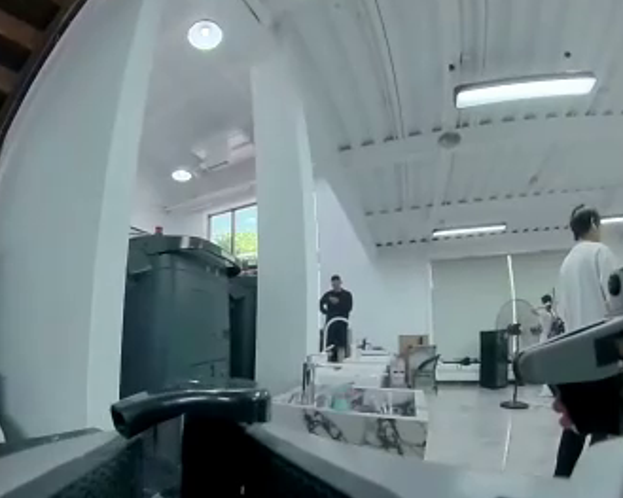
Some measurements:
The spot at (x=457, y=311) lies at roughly 212.7 in from the camera.
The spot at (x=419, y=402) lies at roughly 33.3 in from the camera.
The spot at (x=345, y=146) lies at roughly 121.9 in from the camera.
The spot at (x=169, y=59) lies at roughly 137.7 in from the camera.
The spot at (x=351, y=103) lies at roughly 98.3 in from the camera.
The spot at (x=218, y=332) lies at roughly 40.0 in from the camera.
